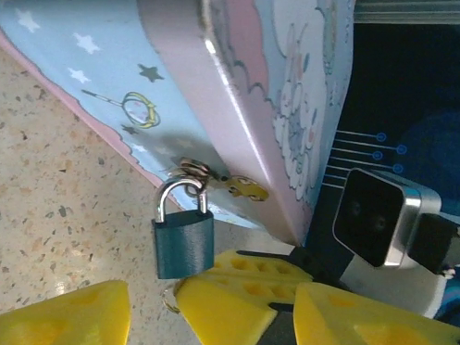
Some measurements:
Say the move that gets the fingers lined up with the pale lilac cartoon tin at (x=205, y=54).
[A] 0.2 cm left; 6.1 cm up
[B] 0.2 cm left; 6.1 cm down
[A]
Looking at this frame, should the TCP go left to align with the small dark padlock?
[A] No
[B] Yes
[B]
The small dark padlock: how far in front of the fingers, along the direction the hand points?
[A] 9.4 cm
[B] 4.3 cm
[B]
